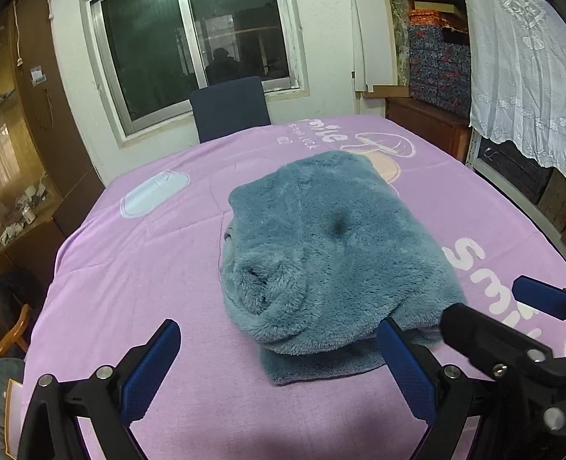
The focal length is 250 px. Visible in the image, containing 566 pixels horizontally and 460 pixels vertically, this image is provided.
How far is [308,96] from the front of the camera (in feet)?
4.131

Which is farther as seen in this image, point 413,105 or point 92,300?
point 413,105

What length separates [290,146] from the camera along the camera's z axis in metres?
0.534

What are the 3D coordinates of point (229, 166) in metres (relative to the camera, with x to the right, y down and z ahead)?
(-0.111, -0.134, 0.495)

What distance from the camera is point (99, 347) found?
0.675ft

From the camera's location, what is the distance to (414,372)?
6.8 cm

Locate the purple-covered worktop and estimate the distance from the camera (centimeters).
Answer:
[132,284], 28.0 centimeters

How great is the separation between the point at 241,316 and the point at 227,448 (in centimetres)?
12.2

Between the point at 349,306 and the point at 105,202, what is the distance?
61.7cm

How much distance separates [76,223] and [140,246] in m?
0.990

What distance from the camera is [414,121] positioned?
1109 millimetres

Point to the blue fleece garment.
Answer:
(334, 256)

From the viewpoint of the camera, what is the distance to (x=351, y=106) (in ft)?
4.348

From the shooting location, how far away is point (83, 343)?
0.209m

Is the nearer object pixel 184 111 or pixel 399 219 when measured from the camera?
pixel 399 219

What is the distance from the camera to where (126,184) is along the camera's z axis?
54.9 cm

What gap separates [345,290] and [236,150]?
0.501 meters

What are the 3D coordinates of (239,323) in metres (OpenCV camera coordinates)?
(-0.026, 0.056, 0.137)

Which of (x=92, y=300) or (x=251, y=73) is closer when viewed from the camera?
(x=92, y=300)
